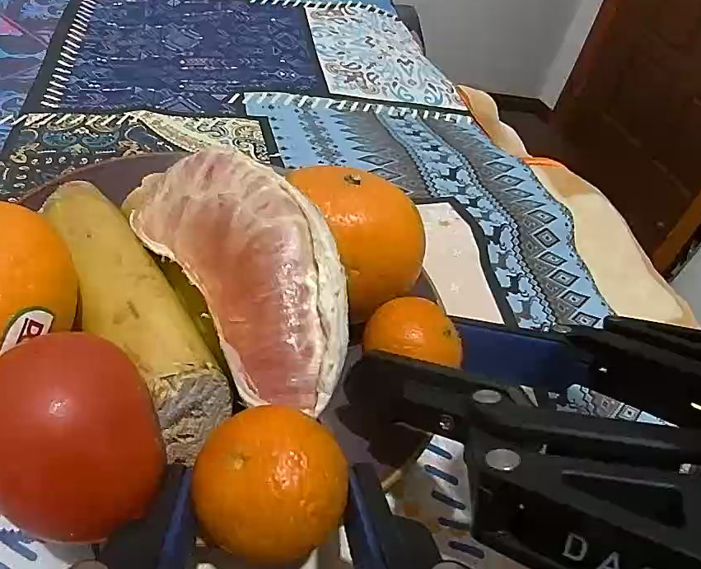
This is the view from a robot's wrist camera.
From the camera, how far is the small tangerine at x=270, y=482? 3.9 in
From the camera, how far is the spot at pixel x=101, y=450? 3.5 in
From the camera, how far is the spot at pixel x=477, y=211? 11.4 in
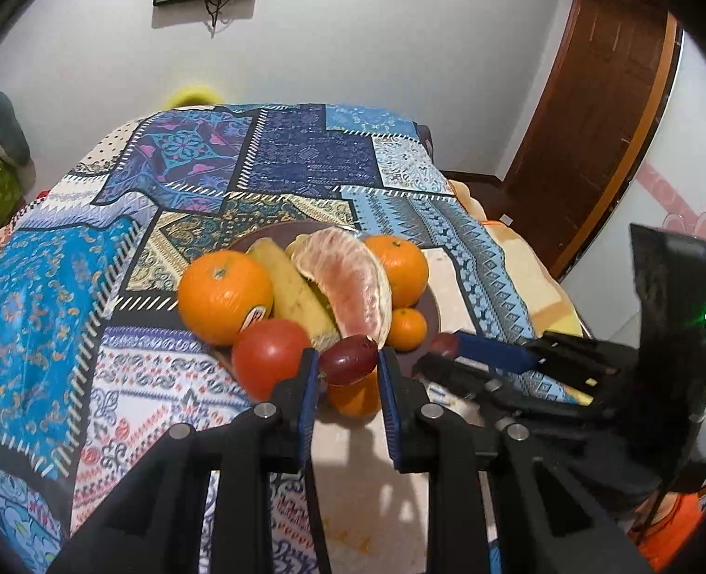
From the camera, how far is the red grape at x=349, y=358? 4.3 in
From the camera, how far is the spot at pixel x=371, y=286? 7.2 in
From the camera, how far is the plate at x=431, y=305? 9.7 in
